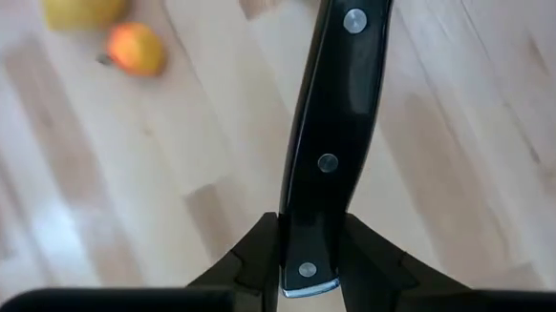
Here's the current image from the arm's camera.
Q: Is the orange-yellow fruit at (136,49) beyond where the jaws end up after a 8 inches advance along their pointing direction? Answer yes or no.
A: no
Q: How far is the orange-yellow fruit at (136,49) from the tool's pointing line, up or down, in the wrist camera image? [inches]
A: 2.4 up
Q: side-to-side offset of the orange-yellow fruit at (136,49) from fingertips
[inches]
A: 3.6 left
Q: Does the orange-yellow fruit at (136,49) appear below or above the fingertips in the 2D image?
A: above
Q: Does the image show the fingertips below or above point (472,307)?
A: above
